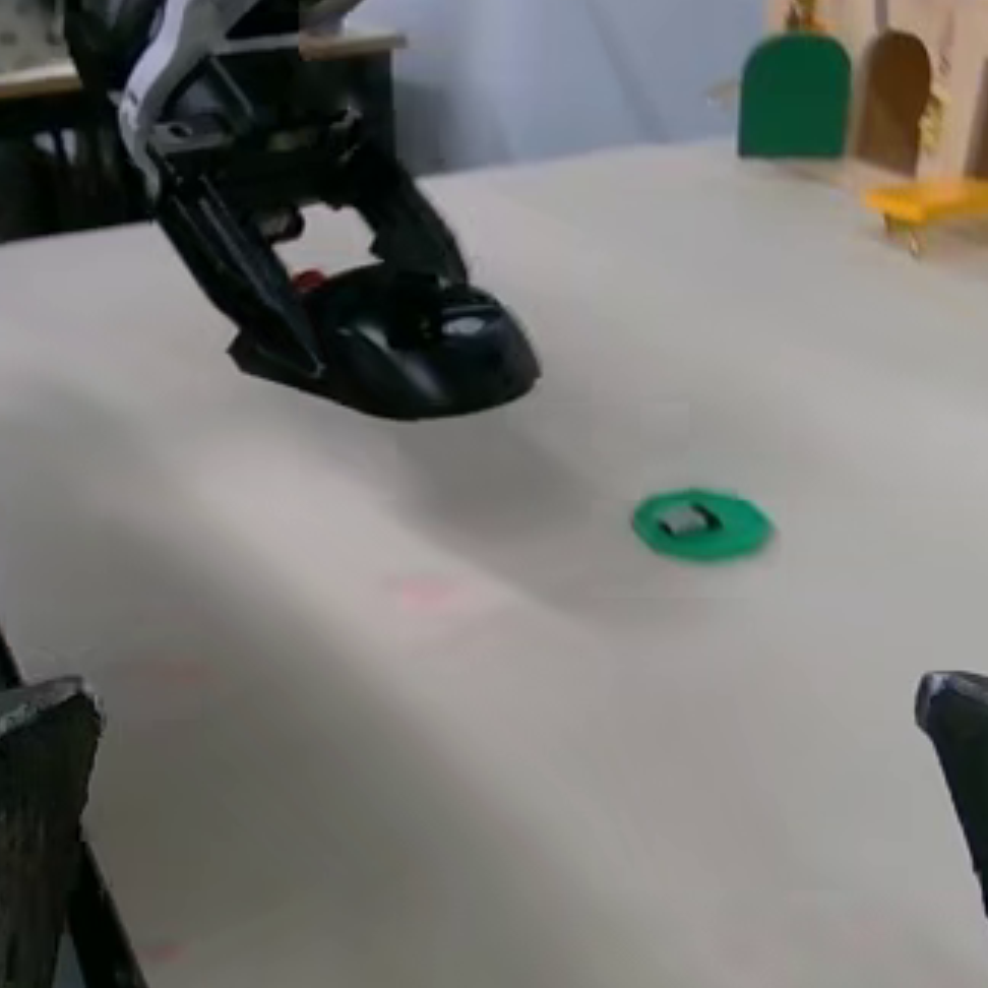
Looking at the picture, what's the actual width of the mouse? -> About 5.9 cm across.
